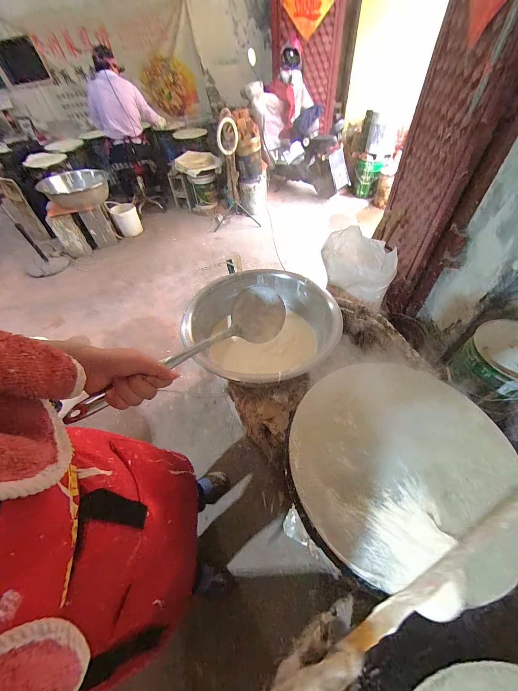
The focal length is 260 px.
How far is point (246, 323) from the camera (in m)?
0.357
